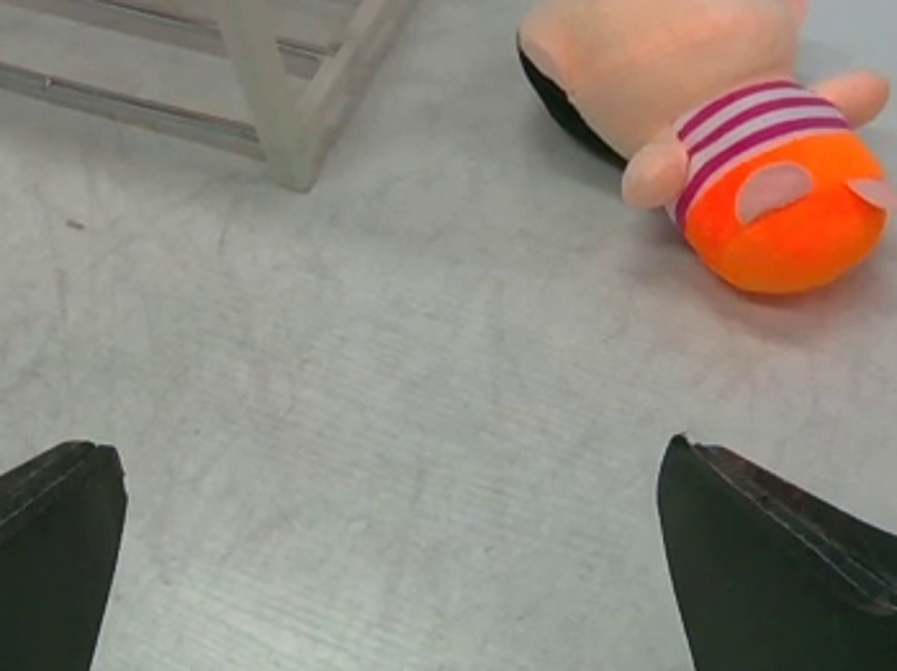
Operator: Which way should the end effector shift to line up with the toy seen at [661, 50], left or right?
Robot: right
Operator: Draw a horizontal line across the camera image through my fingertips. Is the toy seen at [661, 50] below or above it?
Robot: Above.
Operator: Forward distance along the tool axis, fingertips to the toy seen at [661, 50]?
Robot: Approximately 261 mm.
